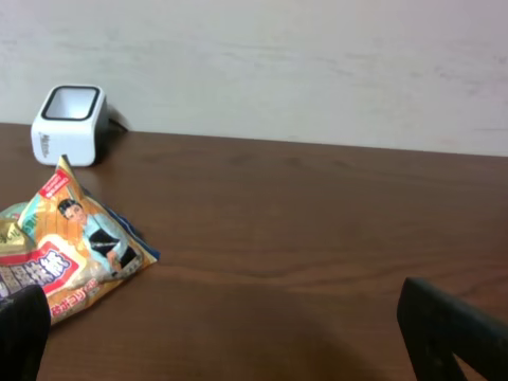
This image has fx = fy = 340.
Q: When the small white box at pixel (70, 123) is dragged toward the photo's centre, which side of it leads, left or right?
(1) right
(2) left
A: (1) right
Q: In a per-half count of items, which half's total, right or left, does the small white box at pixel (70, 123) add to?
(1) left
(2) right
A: (1) left
